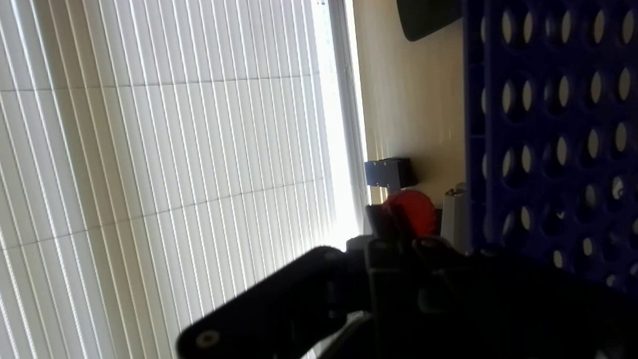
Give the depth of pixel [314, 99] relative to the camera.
75.4 cm

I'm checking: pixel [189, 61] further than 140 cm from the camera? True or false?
False

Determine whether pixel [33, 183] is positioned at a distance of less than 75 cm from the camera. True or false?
True

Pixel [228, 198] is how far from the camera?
70.0 cm

